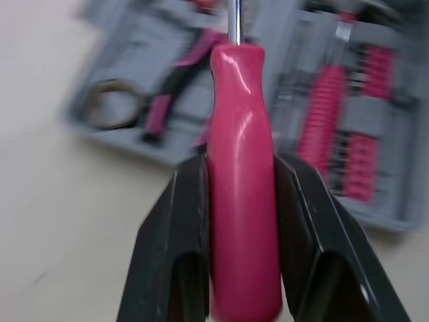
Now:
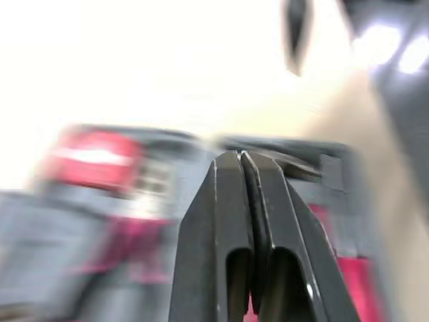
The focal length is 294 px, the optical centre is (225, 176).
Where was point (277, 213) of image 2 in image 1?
on the gripper
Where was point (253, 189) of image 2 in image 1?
on the gripper
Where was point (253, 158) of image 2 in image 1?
moved
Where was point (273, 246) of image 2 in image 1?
on the gripper
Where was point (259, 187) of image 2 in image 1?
on the gripper
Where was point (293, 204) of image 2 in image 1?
on the gripper
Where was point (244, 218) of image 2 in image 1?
on the gripper
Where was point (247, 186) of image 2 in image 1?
on the gripper
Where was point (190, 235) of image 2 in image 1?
on the gripper
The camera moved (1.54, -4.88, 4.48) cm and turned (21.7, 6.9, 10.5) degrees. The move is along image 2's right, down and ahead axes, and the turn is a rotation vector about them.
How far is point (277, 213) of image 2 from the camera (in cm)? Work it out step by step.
In image 1: it moves with the camera, so can't triangulate
Depth ≈ 6.4 cm
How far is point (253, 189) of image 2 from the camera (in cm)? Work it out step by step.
In image 1: it moves with the camera, so can't triangulate
Depth ≈ 7.1 cm
